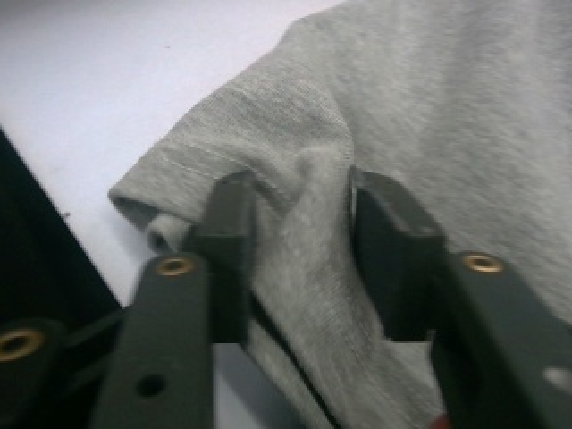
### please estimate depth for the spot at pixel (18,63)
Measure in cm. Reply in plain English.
About 15.9 cm.

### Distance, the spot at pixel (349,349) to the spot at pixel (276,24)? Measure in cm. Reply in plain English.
About 13.9 cm, straight-line.

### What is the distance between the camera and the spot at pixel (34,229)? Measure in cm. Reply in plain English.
Close to 12.4 cm.

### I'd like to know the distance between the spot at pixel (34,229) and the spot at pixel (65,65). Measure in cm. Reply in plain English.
Close to 7.5 cm.

